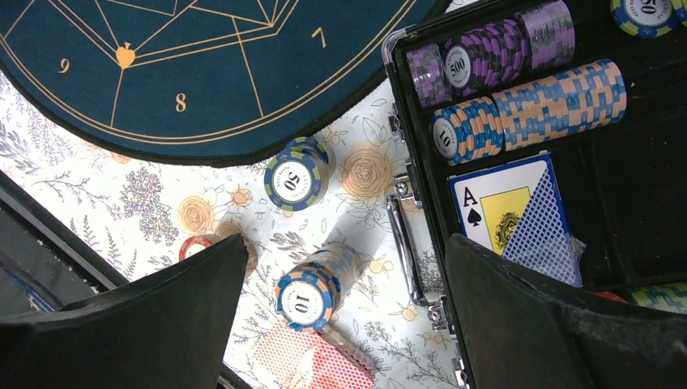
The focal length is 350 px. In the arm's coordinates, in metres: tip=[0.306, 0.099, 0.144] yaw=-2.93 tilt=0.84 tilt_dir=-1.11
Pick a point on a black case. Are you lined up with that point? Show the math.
Black case: at (619, 162)
Where the gripper would land if it went straight down: (392, 209)
Error right in the image: about 0.150 m
Error up in the image: about 0.034 m
Image right, in the arm's axes = (cos(yaw), sin(yaw)) = (cos(-2.93), sin(-2.93)) = (-0.978, -0.210)
Image up, in the arm's axes = (-sin(yaw), cos(yaw)) = (0.210, -0.978)
Move = error right * image right + error up * image up = 0.150 * (-0.978, -0.210) + 0.034 * (0.210, -0.978) = (-0.140, -0.065) m
Goal = tip + move = (0.306, 0.099) + (-0.140, -0.065) = (0.166, 0.034) m
Distance to move = sqrt((-0.140)^2 + (-0.065)^2) = 0.154 m
Lined up (within 0.02 m)? 0.154 >= 0.02, so no
